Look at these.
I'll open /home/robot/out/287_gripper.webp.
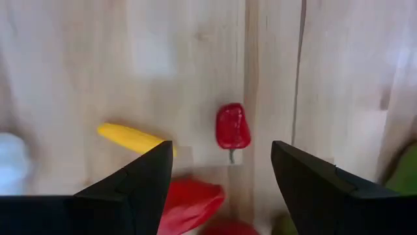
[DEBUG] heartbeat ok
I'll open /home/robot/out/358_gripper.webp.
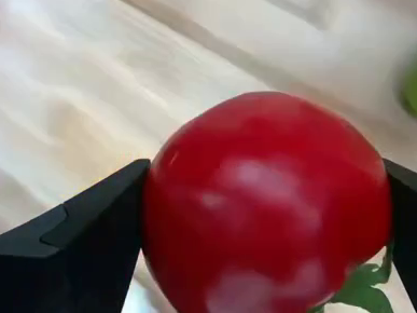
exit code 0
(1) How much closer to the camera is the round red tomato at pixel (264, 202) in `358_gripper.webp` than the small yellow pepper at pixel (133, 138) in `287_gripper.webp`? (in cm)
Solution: 8.8 cm
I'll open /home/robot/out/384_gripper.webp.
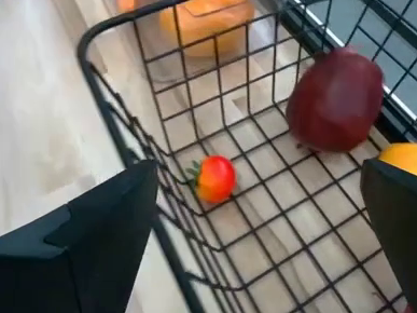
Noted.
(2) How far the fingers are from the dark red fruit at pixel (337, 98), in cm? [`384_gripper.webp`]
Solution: 15.8 cm
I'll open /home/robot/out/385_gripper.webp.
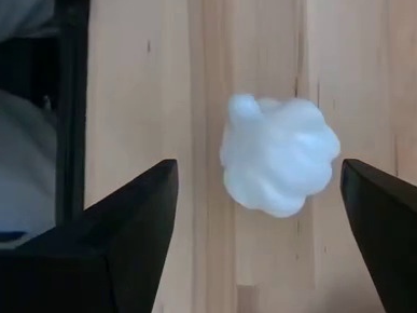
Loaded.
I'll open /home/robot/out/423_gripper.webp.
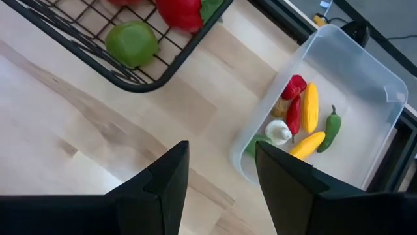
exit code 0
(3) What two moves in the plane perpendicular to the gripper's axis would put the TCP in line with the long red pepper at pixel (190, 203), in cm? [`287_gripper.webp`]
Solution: left by 2.4 cm / down by 6.5 cm
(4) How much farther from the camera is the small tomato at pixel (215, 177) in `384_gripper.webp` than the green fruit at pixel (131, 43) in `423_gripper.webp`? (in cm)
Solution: 3.5 cm
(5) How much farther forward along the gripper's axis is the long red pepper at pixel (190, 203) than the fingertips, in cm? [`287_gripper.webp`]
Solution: 3.3 cm
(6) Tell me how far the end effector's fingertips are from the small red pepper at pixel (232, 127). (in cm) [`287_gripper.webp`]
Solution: 4.8 cm
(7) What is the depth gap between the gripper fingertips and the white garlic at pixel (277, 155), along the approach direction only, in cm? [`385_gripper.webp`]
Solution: 4.1 cm
